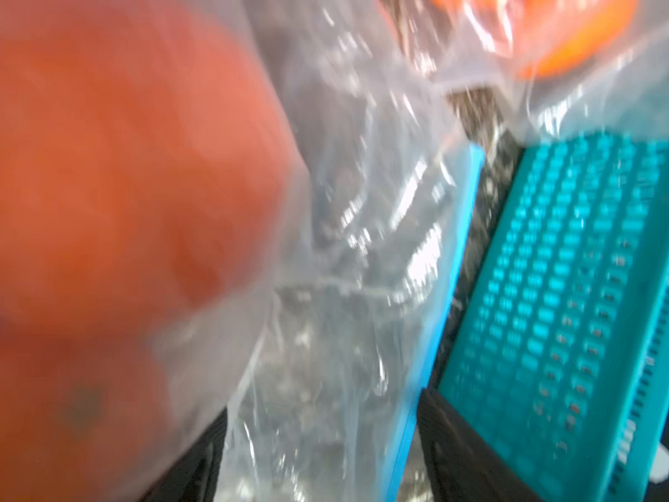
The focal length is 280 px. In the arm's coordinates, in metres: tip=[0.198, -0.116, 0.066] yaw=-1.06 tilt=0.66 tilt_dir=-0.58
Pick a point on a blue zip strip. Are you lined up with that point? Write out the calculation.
Blue zip strip: at (441, 304)
Spot straight below the gripper: (256, 336)
Error right in the picture ≈ 0.153 m
Error up in the picture ≈ -0.018 m (measured in the arm's xy plane; from this camera angle, the point appears above the landing spot)
Picture right, in the arm's axes = (cos(yaw), sin(yaw)) = (cos(-1.06), sin(-1.06)) = (0.489, -0.872)
Picture up, in the arm's axes = (-sin(yaw), cos(yaw)) = (0.872, 0.489)
Move = error right × picture right + error up × picture up = 0.153 × (0.489, -0.872) + (-0.018) × (0.872, 0.489) = (0.059, -0.142) m
Target = tip + move = (0.198, -0.116) + (0.059, -0.142) = (0.257, -0.258) m
Length of the move = √(0.059² + (-0.142)²) = 0.154 m
Lined up (within 0.02 m)? 0.154 ≥ 0.02, so no
